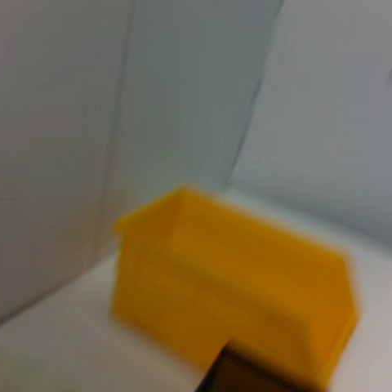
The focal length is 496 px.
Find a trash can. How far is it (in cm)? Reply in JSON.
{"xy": [232, 297], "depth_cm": 42.8}
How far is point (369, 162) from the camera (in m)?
0.81
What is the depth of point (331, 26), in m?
0.77
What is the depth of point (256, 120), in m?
0.85
